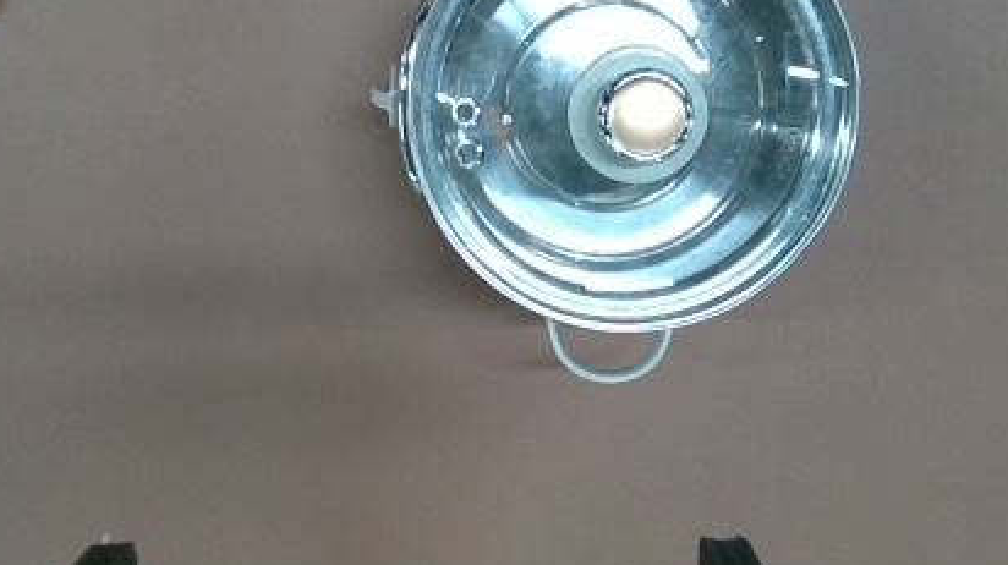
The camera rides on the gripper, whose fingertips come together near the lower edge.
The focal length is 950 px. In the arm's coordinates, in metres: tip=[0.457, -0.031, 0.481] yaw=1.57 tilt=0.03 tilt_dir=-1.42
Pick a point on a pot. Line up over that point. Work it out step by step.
Pot: pixel (620, 99)
Where the gripper would land: (477, 240)
Offset right in the picture ≈ 0.071 m
Offset up in the picture ≈ 0.077 m
Picture right, in the arm's axes = (cos(yaw), sin(yaw)) = (cos(1.57), sin(1.57)) = (0.001, 1.000)
Picture up, in the arm's axes = (-sin(yaw), cos(yaw)) = (-1.000, 0.001)
Move = offset right × picture right + offset up × picture up = 0.071 × (0.001, 1.000) + 0.077 × (-1.000, 0.001) = (-0.077, 0.071) m
New position = tip + move = (0.457, -0.031) + (-0.077, 0.071) = (0.380, 0.040) m
Distance to move = √((-0.077)² + 0.071²) = 0.105 m
Lined up to begin with (within 0.02 m)? 0.105 ≥ 0.02, so no
